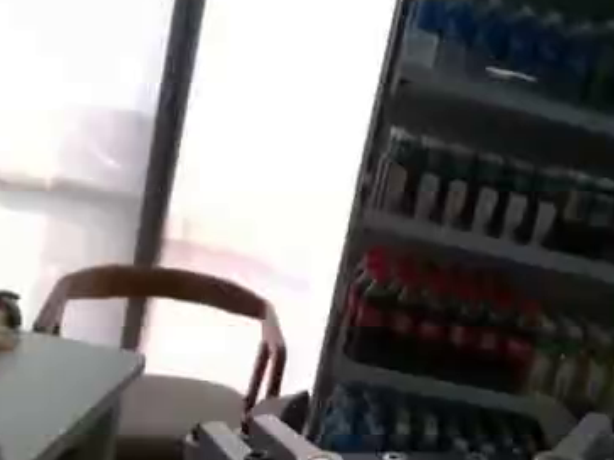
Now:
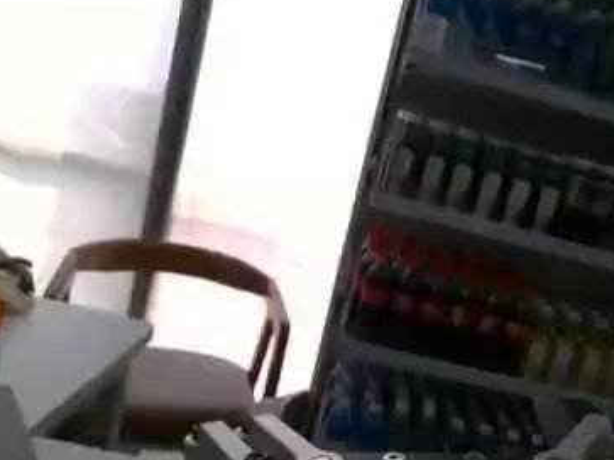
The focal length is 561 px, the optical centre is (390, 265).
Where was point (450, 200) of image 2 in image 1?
[446, 217]
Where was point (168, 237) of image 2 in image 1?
[161, 262]
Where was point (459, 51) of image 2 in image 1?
[450, 66]
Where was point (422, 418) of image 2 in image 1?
[423, 440]
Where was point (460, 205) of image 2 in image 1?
[457, 222]
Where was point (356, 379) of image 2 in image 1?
[355, 402]
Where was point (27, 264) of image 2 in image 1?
[14, 297]
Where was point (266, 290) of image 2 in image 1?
[261, 313]
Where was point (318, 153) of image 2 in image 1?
[311, 172]
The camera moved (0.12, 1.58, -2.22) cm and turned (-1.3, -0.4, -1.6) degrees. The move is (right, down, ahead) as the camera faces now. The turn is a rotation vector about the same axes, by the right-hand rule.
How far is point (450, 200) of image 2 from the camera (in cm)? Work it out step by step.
Same point in image 1: (446, 217)
Lens distortion: small
With the camera's turn undone = (446, 217) rotated by (1.3, 0.4, 1.6) degrees = (452, 206)
Shift in y = 206 - 200 = 6 px, too small to triangulate
Depth ≈ 132.7 cm
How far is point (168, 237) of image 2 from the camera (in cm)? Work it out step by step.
Same point in image 1: (161, 262)
Lens distortion: small
With the camera's turn undone = (161, 262) rotated by (1.3, 0.4, 1.6) degrees = (166, 243)
Shift in y = 243 - 237 = 6 px, too small to triangulate
Depth ≈ 187.4 cm
